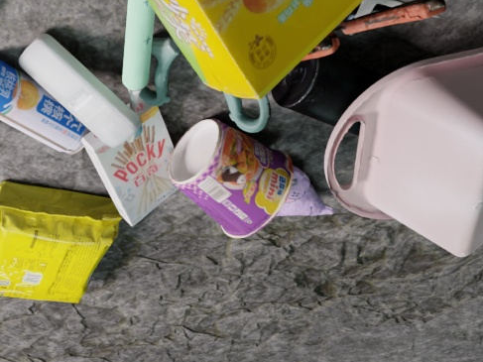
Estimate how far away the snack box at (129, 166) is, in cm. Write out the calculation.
Edge pixels: (91, 132), (130, 225)
Real size ≈ 11.1 cm
Size in the image = √((130 − 91)² + (225 − 132)²) = 101 px
Focal length ≈ 910 px
Distance from the camera = focal length × real size / size in the image = 910 × 11.1 / 101 = 100.0 cm
